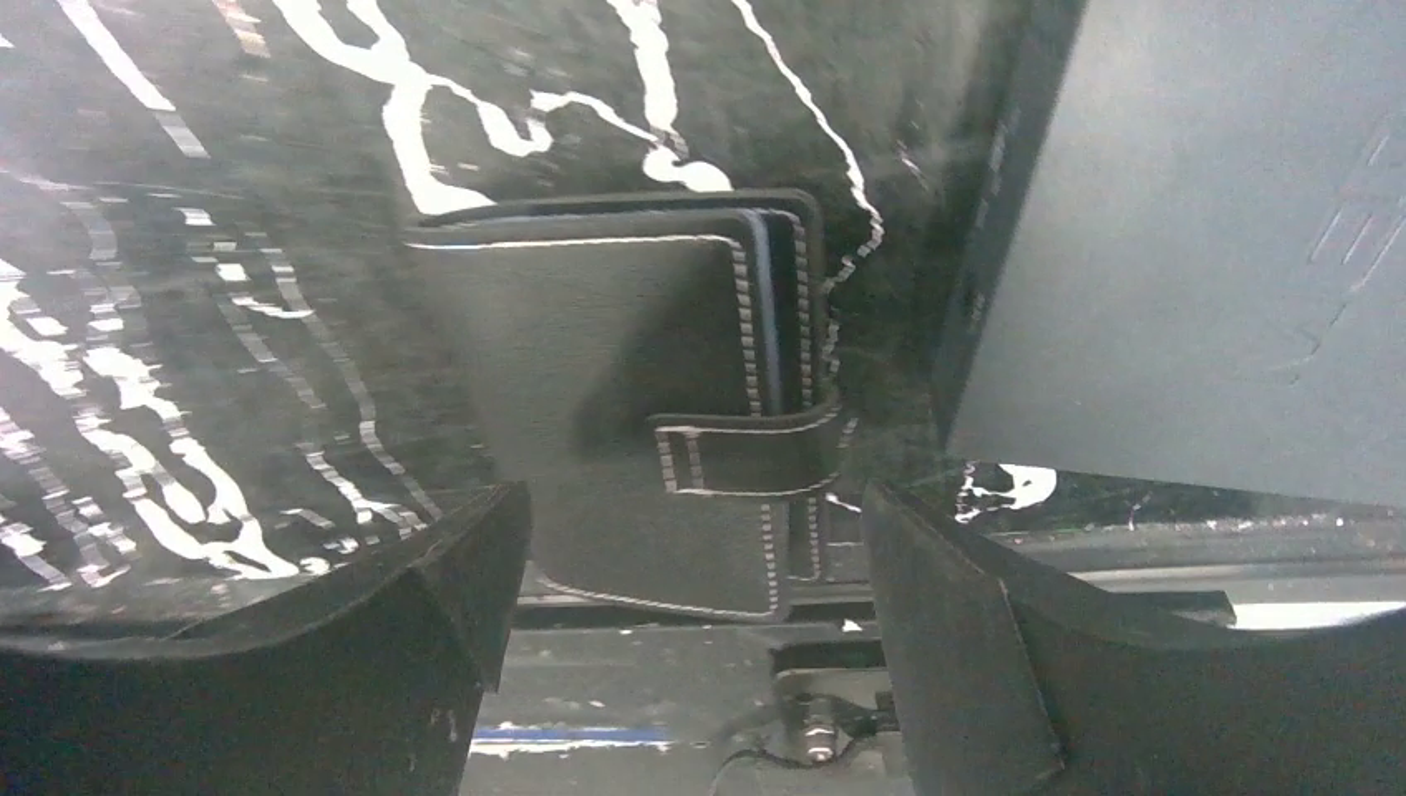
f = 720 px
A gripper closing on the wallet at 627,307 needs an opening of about 8.0 cm.
